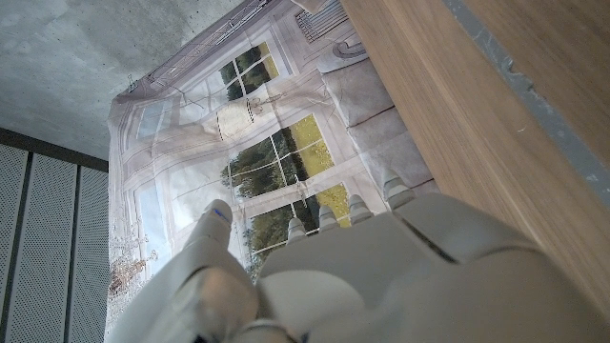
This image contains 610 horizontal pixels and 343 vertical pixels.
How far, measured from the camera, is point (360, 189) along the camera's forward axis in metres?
0.47

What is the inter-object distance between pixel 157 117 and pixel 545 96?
0.90 meters

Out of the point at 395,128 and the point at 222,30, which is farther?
the point at 222,30

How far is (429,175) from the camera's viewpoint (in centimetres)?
44.8

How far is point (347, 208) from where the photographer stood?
457 mm

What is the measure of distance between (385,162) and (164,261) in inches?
22.68

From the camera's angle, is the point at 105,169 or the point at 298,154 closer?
the point at 298,154

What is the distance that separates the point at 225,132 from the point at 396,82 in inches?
18.50

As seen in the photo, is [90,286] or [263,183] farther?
[90,286]

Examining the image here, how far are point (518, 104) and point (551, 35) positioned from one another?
0.06m

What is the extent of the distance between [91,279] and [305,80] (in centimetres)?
145.3

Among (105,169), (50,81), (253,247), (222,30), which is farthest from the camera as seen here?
(105,169)

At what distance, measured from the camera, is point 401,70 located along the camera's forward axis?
1.340ft

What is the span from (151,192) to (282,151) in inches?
15.05

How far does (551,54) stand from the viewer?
0.546ft

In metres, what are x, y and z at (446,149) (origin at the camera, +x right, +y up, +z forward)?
(0.247, 0.043, 0.358)

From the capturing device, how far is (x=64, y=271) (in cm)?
104.9

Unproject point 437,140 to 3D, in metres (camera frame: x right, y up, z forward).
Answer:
(0.242, 0.059, 0.376)

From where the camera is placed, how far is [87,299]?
1088 mm

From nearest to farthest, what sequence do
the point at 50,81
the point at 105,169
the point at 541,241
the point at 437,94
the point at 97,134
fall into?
the point at 541,241, the point at 437,94, the point at 50,81, the point at 97,134, the point at 105,169

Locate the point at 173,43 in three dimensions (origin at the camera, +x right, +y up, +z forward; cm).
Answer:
(-55.6, 53.9, 93.3)

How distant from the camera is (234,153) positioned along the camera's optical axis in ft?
1.93

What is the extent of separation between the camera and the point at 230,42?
30.38 inches
